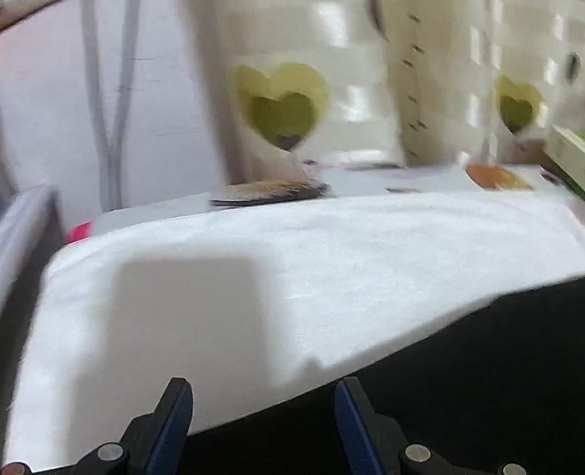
measured distance the surface at (26, 309) to the surface at (502, 116): 23.3 in
range delta the surface at (63, 229) minus the surface at (381, 237): 6.7 in
the surface at (67, 234) farther than the surface at (408, 238) by: 7.0 in
